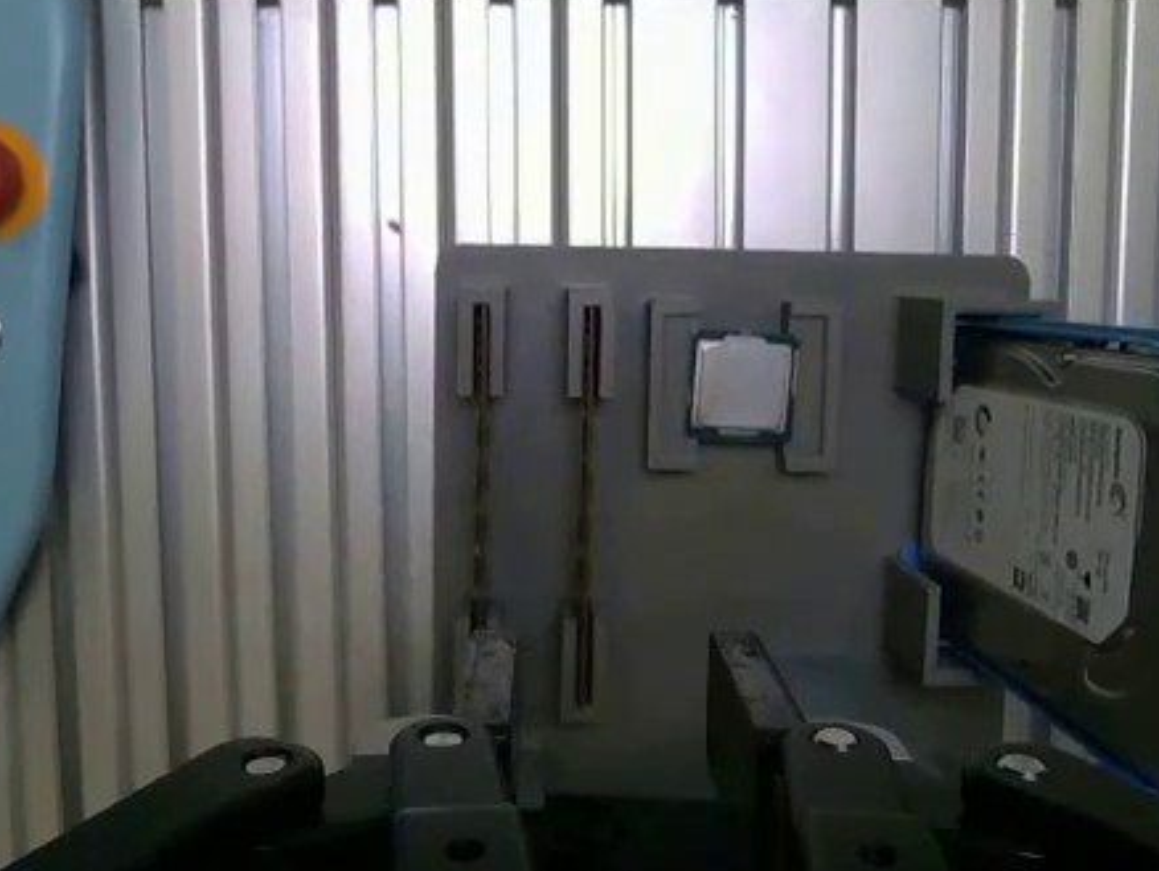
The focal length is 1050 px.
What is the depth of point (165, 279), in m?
0.366
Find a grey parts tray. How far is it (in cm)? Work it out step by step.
Pixel: (763, 533)
Opposite edges: (437, 513), (916, 520)
Span in the image = sqrt((916 - 437)^2 + (520 - 513)^2) = 479 px
True span ≈ 16.9 cm
Depth = focal length * true span / span in the image = 1050 * 16.9 / 479 = 37.0 cm
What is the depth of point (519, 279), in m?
0.358
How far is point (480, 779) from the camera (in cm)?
10.4
